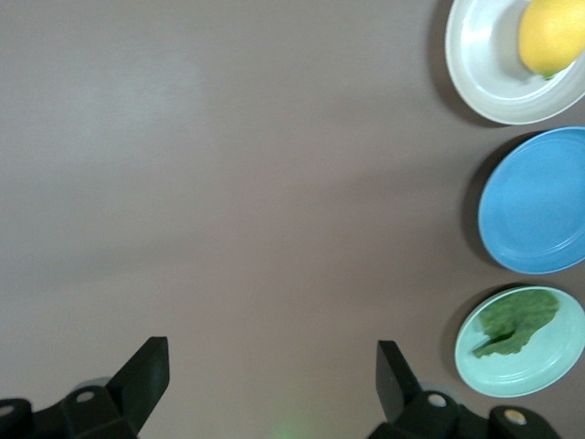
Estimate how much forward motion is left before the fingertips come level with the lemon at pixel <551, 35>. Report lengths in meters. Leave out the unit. 0.213
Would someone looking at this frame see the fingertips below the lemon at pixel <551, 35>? yes
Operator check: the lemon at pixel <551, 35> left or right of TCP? right
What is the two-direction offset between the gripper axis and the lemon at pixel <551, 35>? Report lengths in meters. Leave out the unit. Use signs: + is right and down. [0.269, -0.235]
